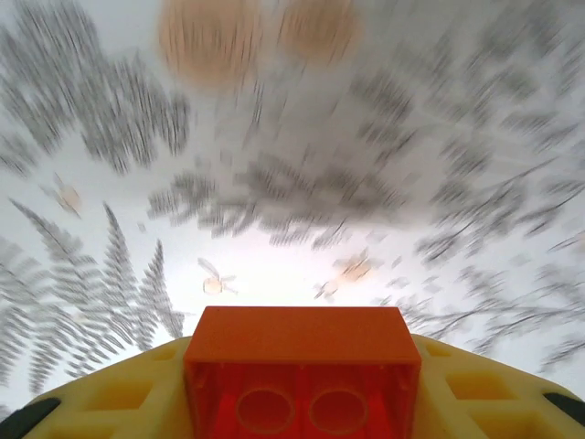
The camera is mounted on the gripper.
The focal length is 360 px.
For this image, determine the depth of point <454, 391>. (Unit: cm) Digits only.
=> 6.9
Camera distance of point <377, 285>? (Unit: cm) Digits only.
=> 15.5
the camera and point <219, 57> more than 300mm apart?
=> no
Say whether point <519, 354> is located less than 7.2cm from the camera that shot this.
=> no
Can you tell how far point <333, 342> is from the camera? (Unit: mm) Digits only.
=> 78
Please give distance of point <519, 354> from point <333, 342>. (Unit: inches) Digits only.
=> 5.0
